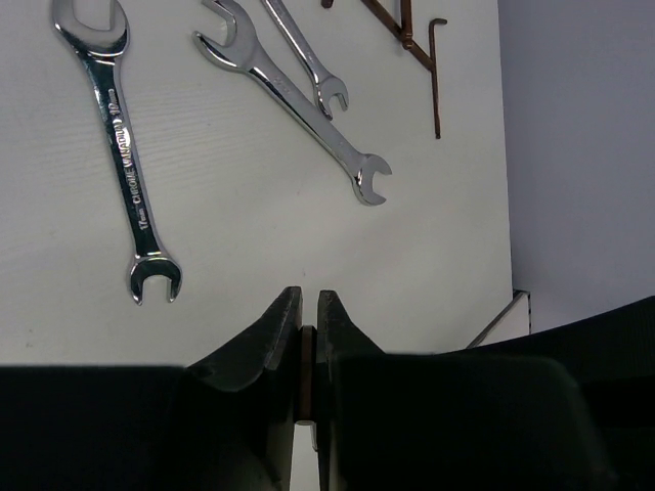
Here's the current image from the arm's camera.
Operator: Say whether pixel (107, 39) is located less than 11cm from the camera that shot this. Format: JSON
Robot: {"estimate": false}
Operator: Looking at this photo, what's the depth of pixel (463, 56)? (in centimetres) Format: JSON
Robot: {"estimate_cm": 46.6}
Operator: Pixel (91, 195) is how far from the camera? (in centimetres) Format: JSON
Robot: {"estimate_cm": 22.5}
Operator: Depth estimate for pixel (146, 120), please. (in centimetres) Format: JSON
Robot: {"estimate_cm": 24.0}
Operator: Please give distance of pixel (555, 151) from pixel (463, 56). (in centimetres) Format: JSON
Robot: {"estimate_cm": 22.2}
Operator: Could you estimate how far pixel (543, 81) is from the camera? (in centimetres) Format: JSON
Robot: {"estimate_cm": 55.4}
